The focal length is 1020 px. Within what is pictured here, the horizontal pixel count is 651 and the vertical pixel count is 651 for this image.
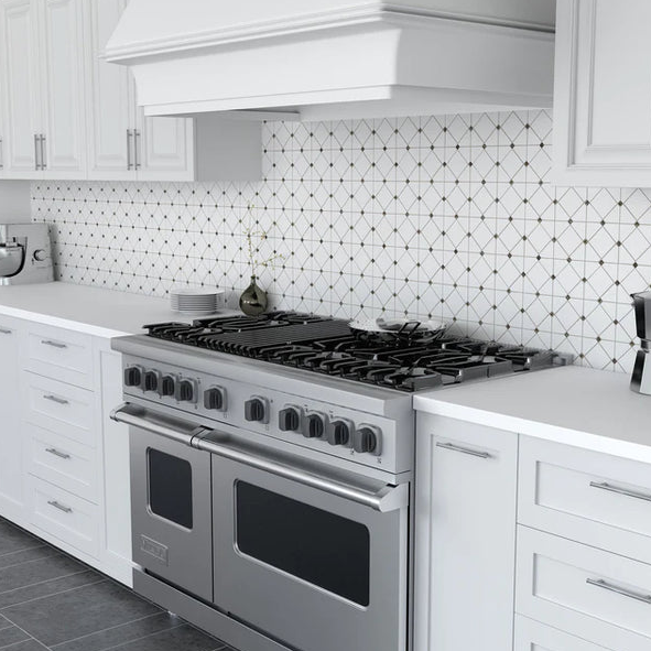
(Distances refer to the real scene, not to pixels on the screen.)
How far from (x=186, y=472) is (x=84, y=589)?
0.79m

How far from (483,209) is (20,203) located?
2.89m

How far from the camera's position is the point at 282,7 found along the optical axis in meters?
2.60

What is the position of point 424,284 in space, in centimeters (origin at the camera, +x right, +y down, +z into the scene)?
(32, -13, 326)

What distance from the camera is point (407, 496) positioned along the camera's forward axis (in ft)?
8.18

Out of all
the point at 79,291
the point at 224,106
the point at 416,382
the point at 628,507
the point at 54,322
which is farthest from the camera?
the point at 79,291

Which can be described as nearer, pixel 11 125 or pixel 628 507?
pixel 628 507

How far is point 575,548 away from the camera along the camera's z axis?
2190 mm

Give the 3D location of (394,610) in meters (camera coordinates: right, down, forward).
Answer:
(0.17, 0.71, 2.52)

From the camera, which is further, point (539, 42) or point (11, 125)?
point (11, 125)

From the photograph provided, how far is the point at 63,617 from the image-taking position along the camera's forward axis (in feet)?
11.0

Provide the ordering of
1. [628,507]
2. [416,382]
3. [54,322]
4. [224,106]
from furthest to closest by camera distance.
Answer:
[54,322] > [224,106] > [416,382] > [628,507]

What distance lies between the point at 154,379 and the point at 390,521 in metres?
1.02

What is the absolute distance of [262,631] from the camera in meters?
2.94

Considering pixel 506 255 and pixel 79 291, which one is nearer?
pixel 506 255

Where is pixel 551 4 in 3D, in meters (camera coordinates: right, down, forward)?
(0.60, -0.85, 2.69)

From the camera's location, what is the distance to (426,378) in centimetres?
252

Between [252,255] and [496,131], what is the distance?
1.23m

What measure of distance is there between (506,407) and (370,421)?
1.10 ft

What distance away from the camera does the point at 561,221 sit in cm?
286

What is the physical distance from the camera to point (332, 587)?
8.75 ft

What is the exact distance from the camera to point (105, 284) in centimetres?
470

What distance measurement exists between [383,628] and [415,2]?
153cm
